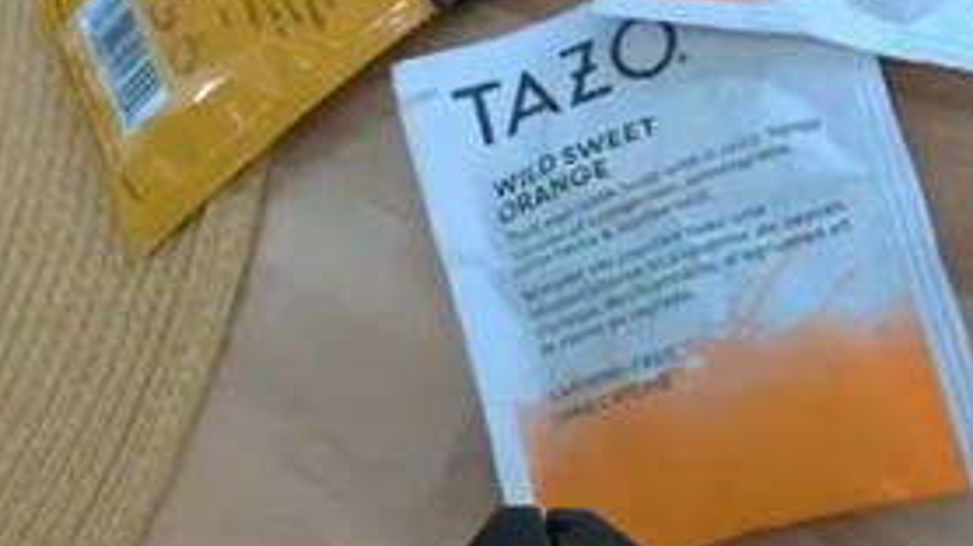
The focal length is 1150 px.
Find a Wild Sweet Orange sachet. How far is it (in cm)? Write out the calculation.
Location: (708, 295)
Edges: (632, 27), (767, 530)
Size in the image = sqrt((767 - 632)^2 + (530 - 27)^2) = 521 px
Actual size: about 7.2 cm
Depth = focal length * actual size / size in the image = 1150 * 7.2 / 521 = 15.9 cm
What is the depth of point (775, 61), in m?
0.152
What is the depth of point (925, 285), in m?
0.141
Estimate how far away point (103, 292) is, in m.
0.208
